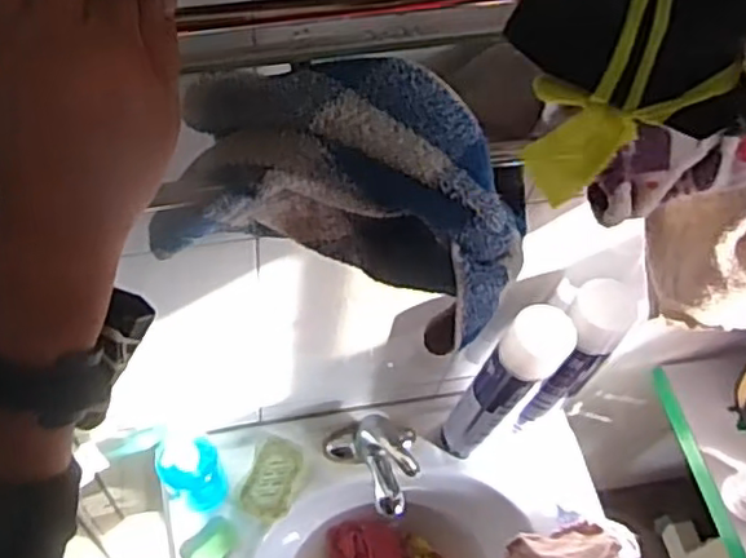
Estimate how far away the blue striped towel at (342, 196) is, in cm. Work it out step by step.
Opposite edges: (147, 228), (522, 228)
Physical size ≈ 22.8 cm
Size in pixels = 522 − 147 = 375 px
Focal length ≈ 790 px
Distance from the camera = focal length × physical size ÷ size in pixels = 790 × 22.8 ÷ 375 = 48.0 cm
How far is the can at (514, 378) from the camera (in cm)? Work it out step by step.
Opposite edges: (562, 310), (446, 450)
Physical size ≈ 21.2 cm
Size in pixels = √((562 − 446)² + (450 − 310)²) = 182 px
Distance from the camera = focal length × physical size ÷ size in pixels = 790 × 21.2 ÷ 182 = 92.0 cm
